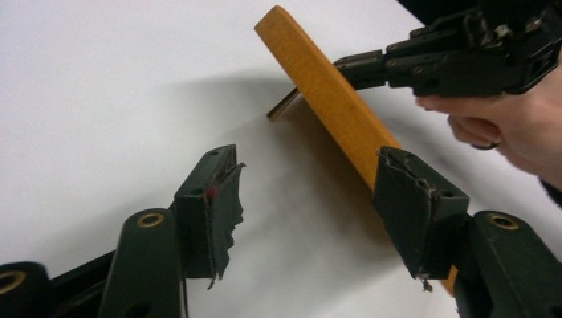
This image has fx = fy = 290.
From the viewpoint of this photo, pixel column 92, row 138 is 169 millimetres away.
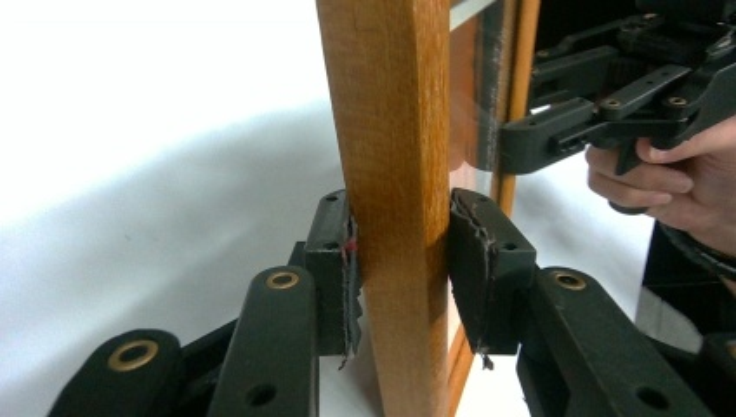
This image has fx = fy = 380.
From the viewpoint of this photo, pixel column 197, row 176 is 182 millimetres away.
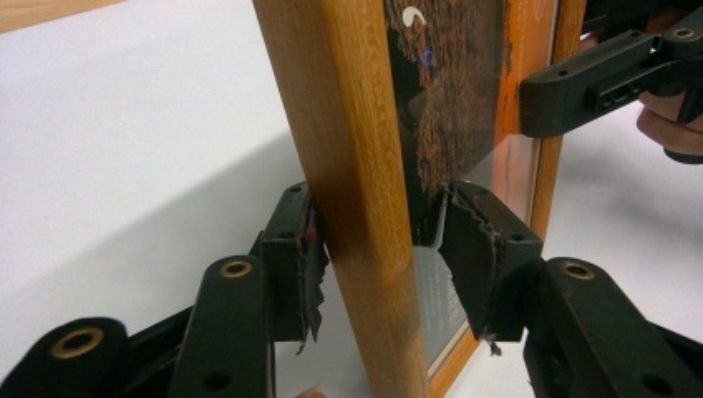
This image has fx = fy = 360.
From the viewpoint of this photo, pixel column 45, row 319 is 148 millimetres away.
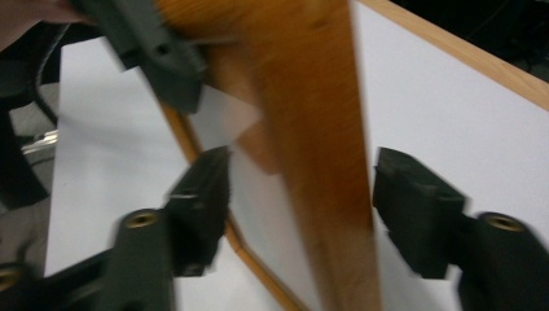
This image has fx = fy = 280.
From the viewpoint of this photo, pixel column 308, row 166 is 68 millimetres away.
